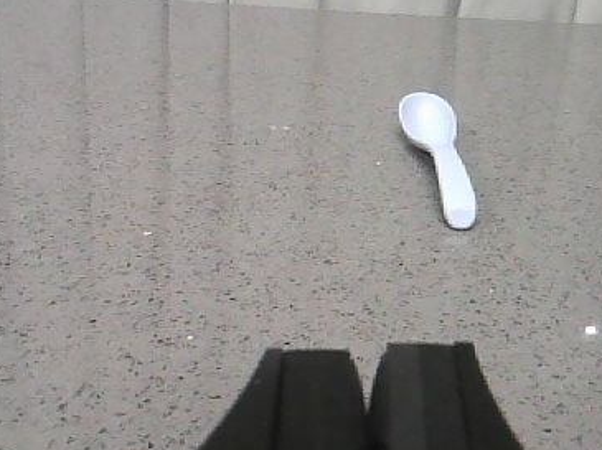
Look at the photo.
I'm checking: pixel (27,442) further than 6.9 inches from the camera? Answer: yep
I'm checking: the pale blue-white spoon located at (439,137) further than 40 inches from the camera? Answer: nope
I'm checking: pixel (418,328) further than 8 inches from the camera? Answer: yep
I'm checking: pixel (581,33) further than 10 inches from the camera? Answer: yep
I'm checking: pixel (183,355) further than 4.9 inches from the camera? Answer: yep
